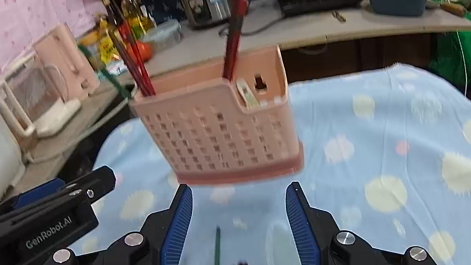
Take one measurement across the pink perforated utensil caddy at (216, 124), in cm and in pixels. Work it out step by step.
Physical span: about 15.9 cm
Opposite edges: (202, 63), (230, 183)
Span in pixels = sqrt((230 - 202)^2 + (183 - 63)^2) = 123 px
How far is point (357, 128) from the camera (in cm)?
33.0
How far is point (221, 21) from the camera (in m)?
0.882
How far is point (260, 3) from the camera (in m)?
1.040
